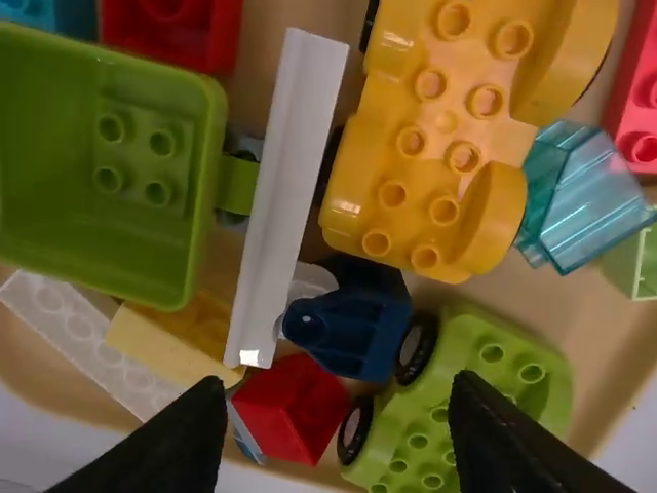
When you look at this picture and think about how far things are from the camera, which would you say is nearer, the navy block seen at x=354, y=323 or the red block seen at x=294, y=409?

The navy block

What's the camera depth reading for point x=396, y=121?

Roughly 11.7 cm

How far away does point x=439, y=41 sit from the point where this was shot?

Roughly 10.8 cm

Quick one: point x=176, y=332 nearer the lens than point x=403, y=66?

No

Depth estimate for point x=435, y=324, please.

Roughly 14.8 cm

